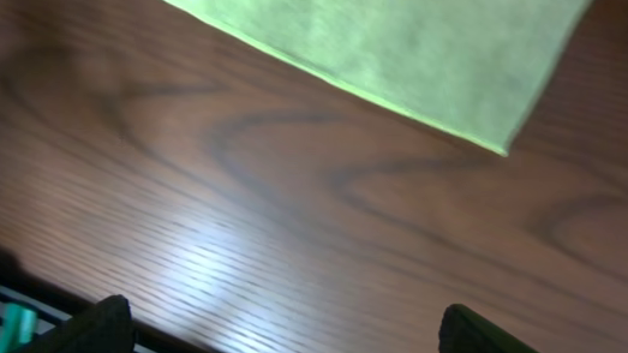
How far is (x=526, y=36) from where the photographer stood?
0.27 meters

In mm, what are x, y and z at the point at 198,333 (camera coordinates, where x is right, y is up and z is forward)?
(-90, -122, 293)

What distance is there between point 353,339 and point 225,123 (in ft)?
0.60

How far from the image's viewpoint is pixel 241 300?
289 mm

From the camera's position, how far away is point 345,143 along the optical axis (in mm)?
280

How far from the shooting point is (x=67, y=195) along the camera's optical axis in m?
0.31

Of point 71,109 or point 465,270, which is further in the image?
point 71,109

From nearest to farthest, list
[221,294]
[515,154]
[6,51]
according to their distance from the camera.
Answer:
[515,154] < [221,294] < [6,51]

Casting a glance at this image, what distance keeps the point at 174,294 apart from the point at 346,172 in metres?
0.16

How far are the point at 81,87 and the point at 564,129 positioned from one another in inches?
14.06

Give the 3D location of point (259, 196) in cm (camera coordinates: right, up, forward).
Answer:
(-4.0, -1.5, 28.7)

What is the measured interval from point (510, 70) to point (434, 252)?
131 mm

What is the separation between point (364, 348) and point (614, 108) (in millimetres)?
227

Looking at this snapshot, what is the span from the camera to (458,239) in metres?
0.27

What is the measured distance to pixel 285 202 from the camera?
0.28 metres

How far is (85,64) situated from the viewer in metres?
0.30

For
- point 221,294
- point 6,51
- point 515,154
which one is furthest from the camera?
point 6,51

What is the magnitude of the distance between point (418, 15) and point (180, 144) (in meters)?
0.20

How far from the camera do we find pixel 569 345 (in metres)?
0.26

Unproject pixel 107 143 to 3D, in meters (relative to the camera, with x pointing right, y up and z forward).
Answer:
(-0.167, 0.027, 0.303)

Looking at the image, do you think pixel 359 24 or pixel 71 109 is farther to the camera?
pixel 71 109

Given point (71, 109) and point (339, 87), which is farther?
point (71, 109)

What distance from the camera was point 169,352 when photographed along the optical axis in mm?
288
